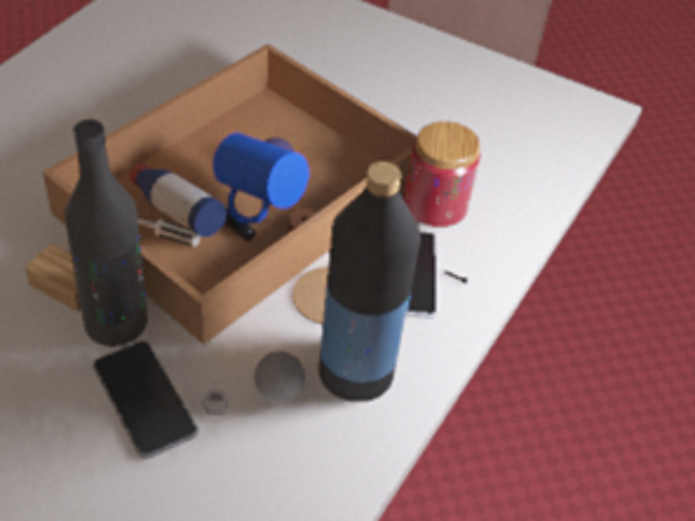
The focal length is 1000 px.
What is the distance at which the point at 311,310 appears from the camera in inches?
47.78

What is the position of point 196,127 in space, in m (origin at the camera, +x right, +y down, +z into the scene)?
(-0.216, -0.189, 1.418)

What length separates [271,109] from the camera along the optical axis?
1464 millimetres

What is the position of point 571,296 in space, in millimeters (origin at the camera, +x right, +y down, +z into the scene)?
(551, 89, 2534)

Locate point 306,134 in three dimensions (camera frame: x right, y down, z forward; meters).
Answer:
(-0.059, -0.180, 1.431)

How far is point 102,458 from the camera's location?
1.060m

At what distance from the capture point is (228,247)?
1273 millimetres

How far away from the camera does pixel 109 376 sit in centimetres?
112.1

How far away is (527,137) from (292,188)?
407 mm

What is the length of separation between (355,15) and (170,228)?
582 mm

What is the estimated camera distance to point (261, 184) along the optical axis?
1.213 metres

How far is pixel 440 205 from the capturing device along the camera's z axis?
1291 mm

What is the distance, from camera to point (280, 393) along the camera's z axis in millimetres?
1092

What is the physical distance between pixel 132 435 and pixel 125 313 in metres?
0.139

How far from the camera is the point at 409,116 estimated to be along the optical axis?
1.480 m

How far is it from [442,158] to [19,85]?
0.660m

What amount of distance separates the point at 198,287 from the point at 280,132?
1.019 feet
